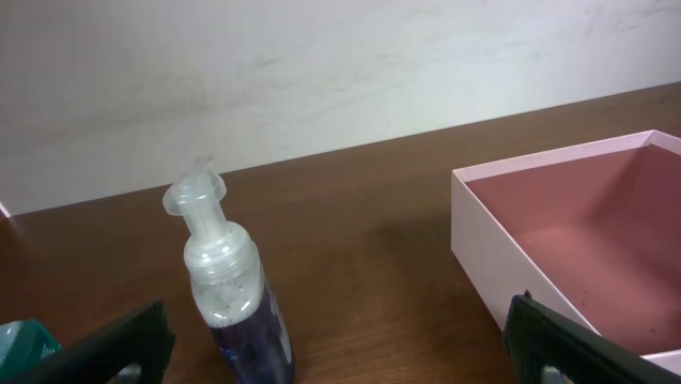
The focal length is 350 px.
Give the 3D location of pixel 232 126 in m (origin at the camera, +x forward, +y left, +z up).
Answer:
(0.601, 0.186, 0.113)

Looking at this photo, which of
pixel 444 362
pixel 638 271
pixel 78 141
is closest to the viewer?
pixel 444 362

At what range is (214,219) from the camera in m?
0.198

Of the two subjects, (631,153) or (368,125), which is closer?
(631,153)

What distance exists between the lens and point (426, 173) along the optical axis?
50.5cm

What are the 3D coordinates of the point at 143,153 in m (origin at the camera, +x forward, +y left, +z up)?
(0.604, 0.343, 0.067)

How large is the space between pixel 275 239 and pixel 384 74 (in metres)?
0.339

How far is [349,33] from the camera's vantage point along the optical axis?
1.810 ft

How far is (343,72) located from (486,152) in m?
0.264

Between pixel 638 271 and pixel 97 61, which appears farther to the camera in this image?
pixel 97 61

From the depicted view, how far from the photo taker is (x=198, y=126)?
23.40 inches

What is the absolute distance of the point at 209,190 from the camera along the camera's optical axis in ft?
0.636

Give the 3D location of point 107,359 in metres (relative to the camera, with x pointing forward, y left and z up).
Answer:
(0.070, 0.048, -0.034)

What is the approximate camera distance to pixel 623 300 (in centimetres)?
27.5

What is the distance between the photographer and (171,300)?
14.29 inches

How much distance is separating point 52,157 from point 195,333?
1.597 ft

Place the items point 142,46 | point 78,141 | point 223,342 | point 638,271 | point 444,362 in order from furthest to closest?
1. point 78,141
2. point 142,46
3. point 638,271
4. point 444,362
5. point 223,342

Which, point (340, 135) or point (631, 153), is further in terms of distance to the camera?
point (340, 135)

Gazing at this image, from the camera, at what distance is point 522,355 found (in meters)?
0.087

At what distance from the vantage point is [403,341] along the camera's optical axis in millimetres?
276

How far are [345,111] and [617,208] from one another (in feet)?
1.342

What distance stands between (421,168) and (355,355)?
32.0cm

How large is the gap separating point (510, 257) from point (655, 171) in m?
0.205
